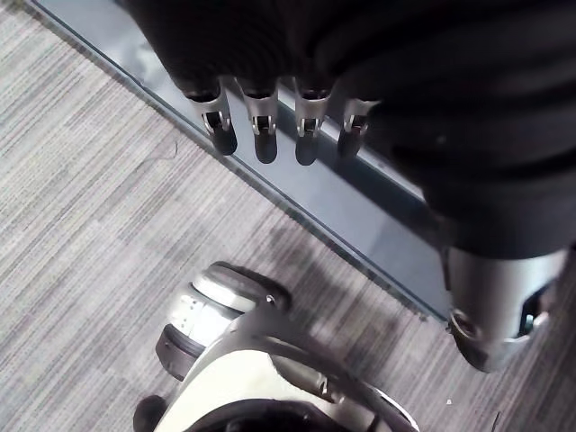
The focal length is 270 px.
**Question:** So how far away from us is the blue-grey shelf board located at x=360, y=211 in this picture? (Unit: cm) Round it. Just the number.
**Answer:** 47

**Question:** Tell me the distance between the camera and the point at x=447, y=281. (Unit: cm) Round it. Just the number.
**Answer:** 10

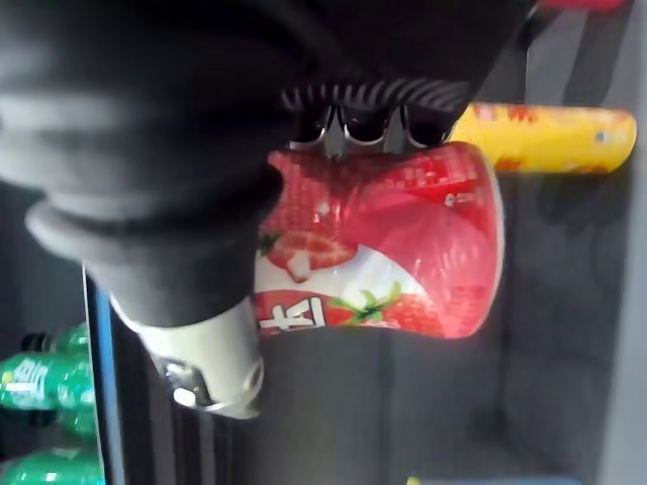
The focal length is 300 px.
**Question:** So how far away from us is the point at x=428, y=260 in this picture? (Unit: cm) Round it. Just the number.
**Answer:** 9

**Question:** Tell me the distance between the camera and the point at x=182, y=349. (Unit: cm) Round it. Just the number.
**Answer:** 7

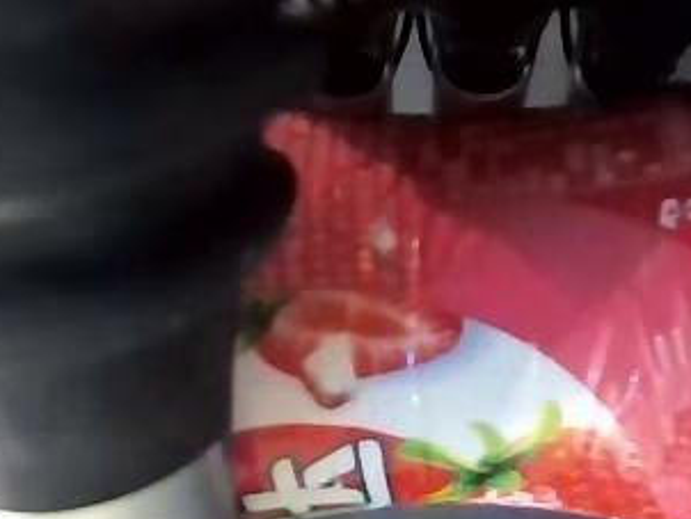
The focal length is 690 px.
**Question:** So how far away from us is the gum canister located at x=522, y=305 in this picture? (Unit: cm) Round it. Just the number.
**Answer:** 8

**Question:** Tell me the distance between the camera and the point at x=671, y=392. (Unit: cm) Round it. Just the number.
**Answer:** 8

